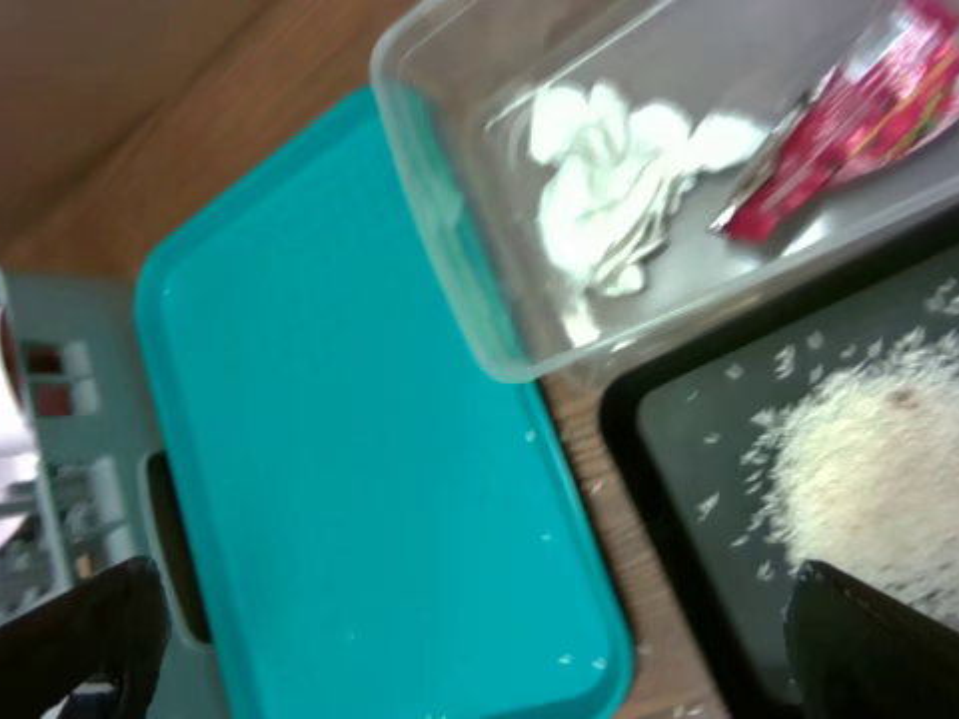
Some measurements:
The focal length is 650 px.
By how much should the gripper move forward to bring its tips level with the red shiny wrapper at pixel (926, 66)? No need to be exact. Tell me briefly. Approx. 0.24 m.
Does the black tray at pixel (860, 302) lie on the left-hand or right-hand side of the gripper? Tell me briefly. From what I can see, right.
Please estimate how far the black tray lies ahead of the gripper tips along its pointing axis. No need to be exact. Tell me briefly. Approx. 0.21 m.
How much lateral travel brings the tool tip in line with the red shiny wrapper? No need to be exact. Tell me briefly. Roughly 0.19 m to the right.
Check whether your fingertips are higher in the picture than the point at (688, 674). Yes.
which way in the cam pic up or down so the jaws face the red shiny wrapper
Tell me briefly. Go up.
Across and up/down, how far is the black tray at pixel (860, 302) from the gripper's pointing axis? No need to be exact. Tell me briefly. Shift 0.18 m to the right and 0.03 m down.
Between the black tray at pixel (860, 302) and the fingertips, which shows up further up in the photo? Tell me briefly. The black tray at pixel (860, 302) is further up in the photo.
